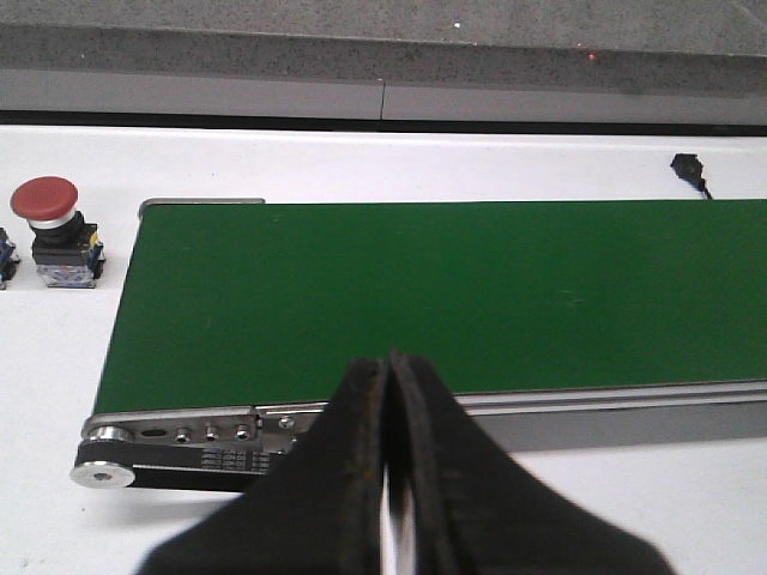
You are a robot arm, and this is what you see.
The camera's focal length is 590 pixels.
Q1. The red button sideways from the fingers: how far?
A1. 20.8 cm left

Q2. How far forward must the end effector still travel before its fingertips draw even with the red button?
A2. 27.0 cm

